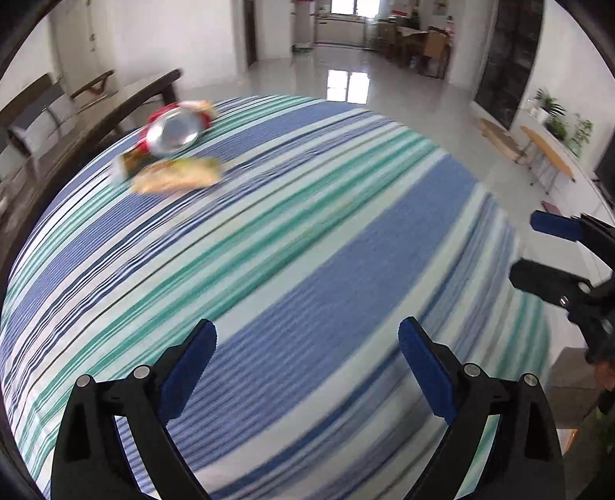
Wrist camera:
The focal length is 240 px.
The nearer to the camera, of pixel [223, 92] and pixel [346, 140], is pixel [346, 140].
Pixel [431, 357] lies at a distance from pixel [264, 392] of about 84 mm.
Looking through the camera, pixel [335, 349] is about 122 mm away.
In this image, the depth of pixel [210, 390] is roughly 106 mm.
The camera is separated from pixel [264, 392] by 107 mm.
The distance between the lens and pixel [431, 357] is 74 mm.
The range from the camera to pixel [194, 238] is 166 mm.
